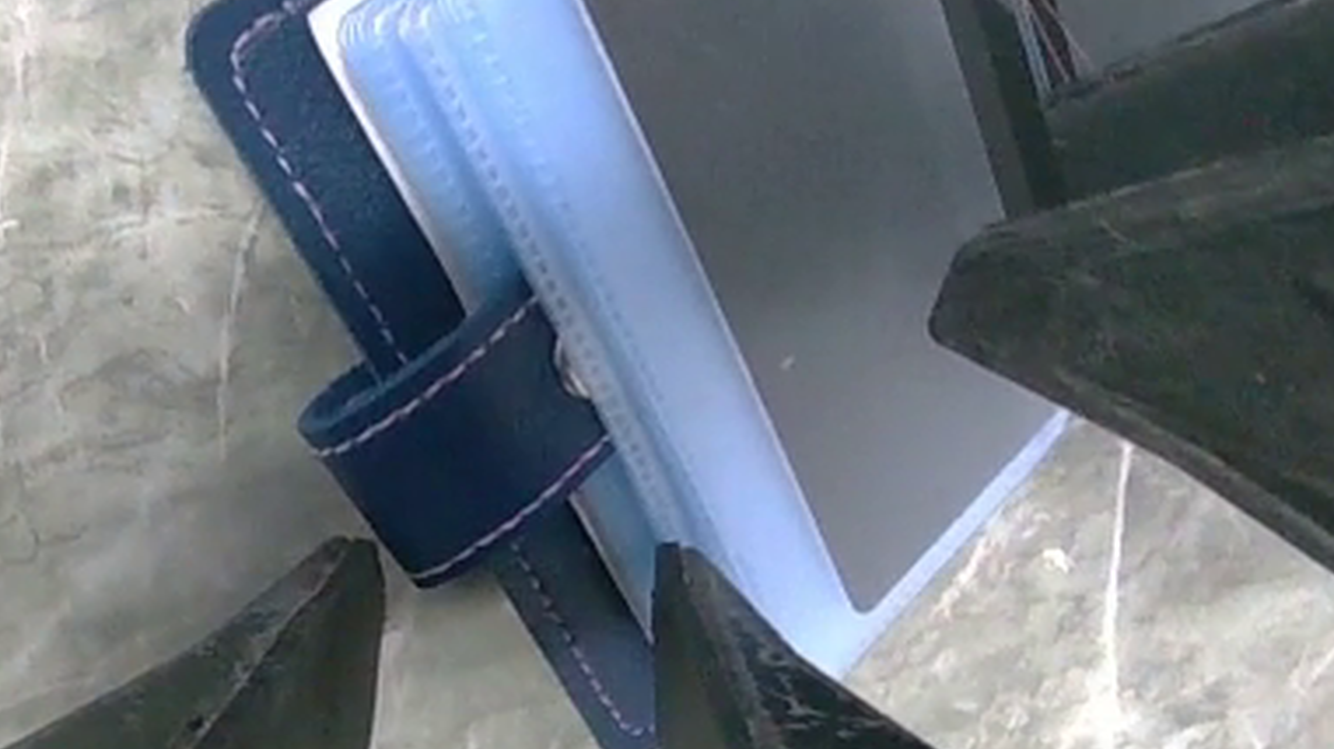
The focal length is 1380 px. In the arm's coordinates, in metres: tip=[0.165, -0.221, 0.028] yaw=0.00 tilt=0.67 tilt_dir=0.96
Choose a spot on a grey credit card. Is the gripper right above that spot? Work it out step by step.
Grey credit card: at (793, 12)
Where the gripper would land: (560, 569)
Offset right in the image ≈ 0.024 m
Offset up in the image ≈ 0.060 m
Image right, in the arm's axes = (cos(yaw), sin(yaw)) = (cos(0.00), sin(0.00)) = (1.000, 0.000)
Image up, in the arm's axes = (-sin(yaw), cos(yaw)) = (0.000, 1.000)
Move = offset right × image right + offset up × image up = 0.024 × (1.000, 0.000) + 0.060 × (0.000, 1.000) = (0.024, 0.060) m
Target = tip + move = (0.165, -0.221) + (0.024, 0.060) = (0.189, -0.161) m
Length of the move = √(0.024² + 0.060²) = 0.065 m
Lined up (within 0.02 m)? 0.065 ≥ 0.02, so no
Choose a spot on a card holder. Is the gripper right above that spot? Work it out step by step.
Card holder: at (551, 407)
Where the gripper would land: (560, 569)
Offset right in the image ≈ -0.004 m
Offset up in the image ≈ 0.022 m
Image right, in the arm's axes = (cos(yaw), sin(yaw)) = (cos(0.00), sin(0.00)) = (1.000, 0.000)
Image up, in the arm's axes = (-sin(yaw), cos(yaw)) = (0.000, 1.000)
Move = offset right × image right + offset up × image up = -0.004 × (1.000, 0.000) + 0.022 × (0.000, 1.000) = (-0.004, 0.022) m
Target = tip + move = (0.165, -0.221) + (-0.004, 0.022) = (0.161, -0.199) m
Length of the move = √((-0.004)² + 0.022²) = 0.022 m
Lined up (within 0.02 m)? 0.022 ≥ 0.02, so no
